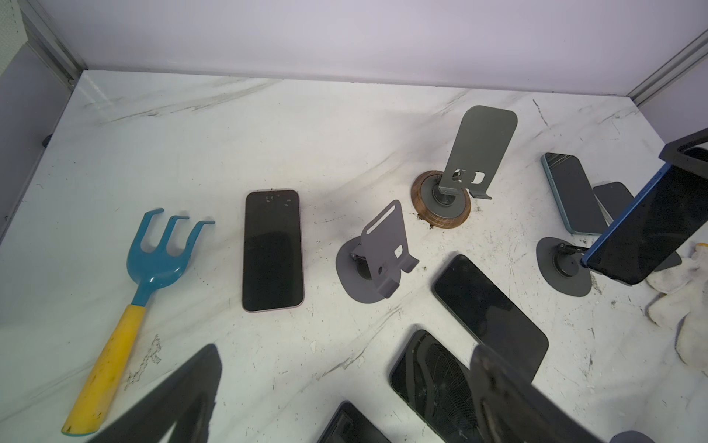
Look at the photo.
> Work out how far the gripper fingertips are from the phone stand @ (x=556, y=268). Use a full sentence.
The gap between the jaw tips and the phone stand is about 40.4 centimetres.
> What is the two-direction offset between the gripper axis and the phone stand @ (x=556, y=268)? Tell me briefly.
You'd move 30.3 centimetres right and 13.8 centimetres down.
